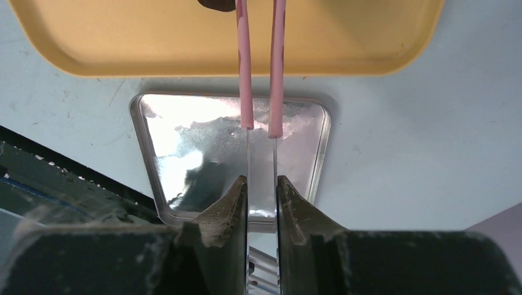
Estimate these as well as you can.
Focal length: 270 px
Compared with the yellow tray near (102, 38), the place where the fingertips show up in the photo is lower.
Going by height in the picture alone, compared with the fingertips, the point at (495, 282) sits lower.
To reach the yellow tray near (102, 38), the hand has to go left.
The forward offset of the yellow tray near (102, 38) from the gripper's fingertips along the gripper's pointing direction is 12.3 centimeters.
